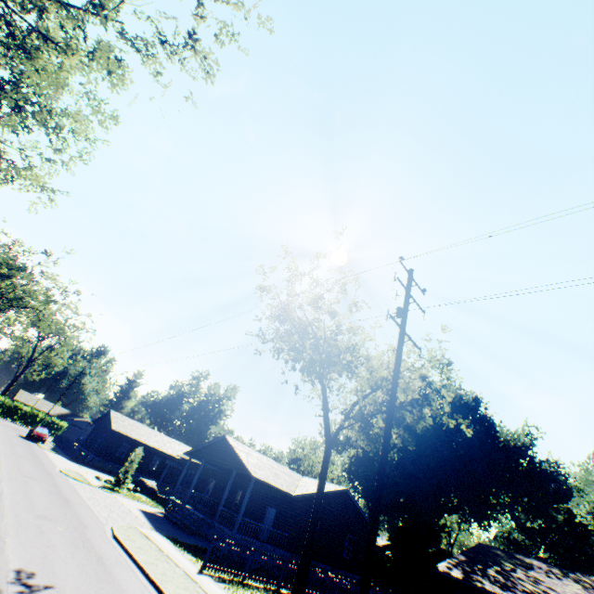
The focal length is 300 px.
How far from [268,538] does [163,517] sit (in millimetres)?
8207

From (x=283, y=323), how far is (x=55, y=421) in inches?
2532

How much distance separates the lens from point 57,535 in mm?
10398

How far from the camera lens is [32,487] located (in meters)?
15.2

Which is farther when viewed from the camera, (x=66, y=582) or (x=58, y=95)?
(x=58, y=95)

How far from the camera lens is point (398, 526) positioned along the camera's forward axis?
131ft

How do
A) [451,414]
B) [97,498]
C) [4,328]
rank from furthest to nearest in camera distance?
[4,328]
[451,414]
[97,498]

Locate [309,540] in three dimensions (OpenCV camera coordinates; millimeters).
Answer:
(656, 12753, 15547)

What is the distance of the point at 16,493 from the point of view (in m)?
13.1

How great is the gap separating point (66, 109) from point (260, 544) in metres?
30.0

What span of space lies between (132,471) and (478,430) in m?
40.9

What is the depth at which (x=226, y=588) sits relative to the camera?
1231 centimetres

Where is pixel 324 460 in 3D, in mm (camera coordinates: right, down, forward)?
(1655, 9902, 17953)

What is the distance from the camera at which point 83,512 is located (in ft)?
47.7

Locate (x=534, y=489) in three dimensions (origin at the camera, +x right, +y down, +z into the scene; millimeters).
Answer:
(29892, 24276, 37438)

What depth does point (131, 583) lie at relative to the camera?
9.12 m

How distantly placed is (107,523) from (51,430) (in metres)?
62.4

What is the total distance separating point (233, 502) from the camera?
92.2ft

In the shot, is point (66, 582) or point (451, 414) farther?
point (451, 414)

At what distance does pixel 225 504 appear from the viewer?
28.3 meters

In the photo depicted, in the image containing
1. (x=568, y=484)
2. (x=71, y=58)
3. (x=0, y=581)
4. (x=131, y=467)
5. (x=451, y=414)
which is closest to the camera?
(x=0, y=581)

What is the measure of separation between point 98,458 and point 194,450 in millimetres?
19948

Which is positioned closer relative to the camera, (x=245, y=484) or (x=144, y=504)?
(x=144, y=504)
